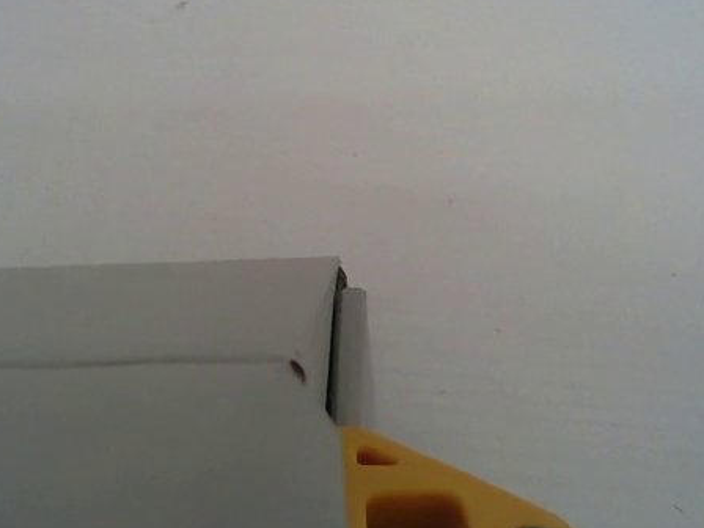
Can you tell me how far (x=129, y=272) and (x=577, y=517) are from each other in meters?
0.130

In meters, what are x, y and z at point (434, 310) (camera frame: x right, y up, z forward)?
(0.021, -0.012, 0.163)

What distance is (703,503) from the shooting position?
147 mm

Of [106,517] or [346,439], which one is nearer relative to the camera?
[106,517]

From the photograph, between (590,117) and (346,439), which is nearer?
(346,439)

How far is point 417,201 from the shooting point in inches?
6.82

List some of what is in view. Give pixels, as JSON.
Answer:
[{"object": "paper box", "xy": [68, 437]}]

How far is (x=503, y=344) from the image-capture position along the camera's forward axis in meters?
0.160

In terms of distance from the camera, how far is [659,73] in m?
0.183

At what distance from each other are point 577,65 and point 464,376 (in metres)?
0.101

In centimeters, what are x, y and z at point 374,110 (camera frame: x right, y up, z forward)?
(0.7, 4.6, 18.3)

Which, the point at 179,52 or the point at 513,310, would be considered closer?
the point at 513,310

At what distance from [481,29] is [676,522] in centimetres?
14.4

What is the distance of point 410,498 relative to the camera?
0.074m

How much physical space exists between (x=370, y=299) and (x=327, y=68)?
0.075 m

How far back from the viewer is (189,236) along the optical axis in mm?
172

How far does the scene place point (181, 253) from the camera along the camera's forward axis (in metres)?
0.171

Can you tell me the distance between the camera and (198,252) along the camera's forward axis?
17.1 centimetres
